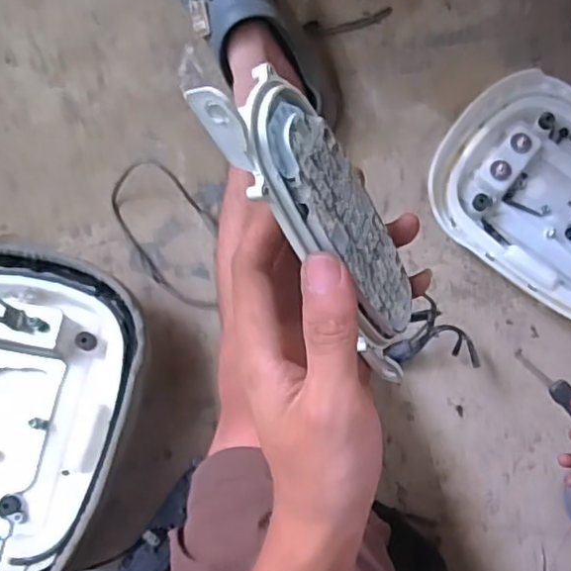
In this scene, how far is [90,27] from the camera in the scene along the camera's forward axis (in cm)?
88.0

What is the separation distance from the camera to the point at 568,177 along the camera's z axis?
75.6 cm

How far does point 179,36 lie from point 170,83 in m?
0.066

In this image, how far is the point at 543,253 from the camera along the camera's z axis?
72.7 cm

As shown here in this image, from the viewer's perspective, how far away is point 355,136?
0.812 m

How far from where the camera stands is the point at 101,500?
2.027 feet

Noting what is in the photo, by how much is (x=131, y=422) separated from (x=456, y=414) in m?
0.357

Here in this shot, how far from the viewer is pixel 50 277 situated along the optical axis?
72.0cm

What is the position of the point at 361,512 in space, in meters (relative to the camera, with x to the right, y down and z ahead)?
(0.032, 0.095, 0.243)

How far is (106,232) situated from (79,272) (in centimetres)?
10.2

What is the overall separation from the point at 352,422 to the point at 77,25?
790mm

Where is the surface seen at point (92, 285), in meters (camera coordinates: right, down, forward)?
(-0.195, 0.008, 0.709)

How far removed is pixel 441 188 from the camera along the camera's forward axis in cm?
76.0

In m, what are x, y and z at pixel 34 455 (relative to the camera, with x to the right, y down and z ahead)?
(-0.251, 0.181, 0.668)

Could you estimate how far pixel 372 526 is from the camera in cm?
49.1

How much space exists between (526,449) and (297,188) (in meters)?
0.564

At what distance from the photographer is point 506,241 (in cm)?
73.9

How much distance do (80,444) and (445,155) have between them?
53.0cm
